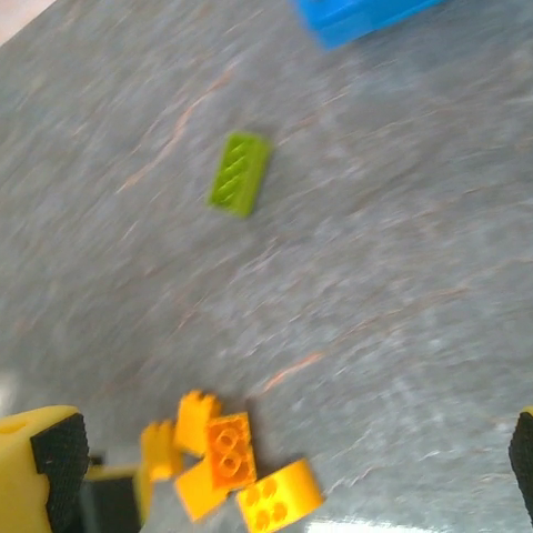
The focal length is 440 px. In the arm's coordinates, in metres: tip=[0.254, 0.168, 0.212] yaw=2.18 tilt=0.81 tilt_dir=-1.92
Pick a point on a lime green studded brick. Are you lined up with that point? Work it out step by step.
Lime green studded brick: at (239, 172)
Spot straight below the gripper: (469, 370)
Error right in the picture ≈ -0.162 m
Error up in the picture ≈ 0.153 m
Picture right, in the arm's axes = (cos(yaw), sin(yaw)) = (cos(2.18), sin(2.18)) = (-0.572, 0.820)
Picture up, in the arm's axes = (-sin(yaw), cos(yaw)) = (-0.820, -0.572)
Move = error right × picture right + error up × picture up = -0.162 × (-0.572, 0.820) + 0.153 × (-0.820, -0.572) = (-0.033, -0.220) m
Goal = tip + move = (0.254, 0.168) + (-0.033, -0.220) = (0.221, -0.052) m
Length of the move = √((-0.033)² + (-0.220)²) = 0.222 m
Lined up (within 0.02 m)? 0.222 ≥ 0.02, so no
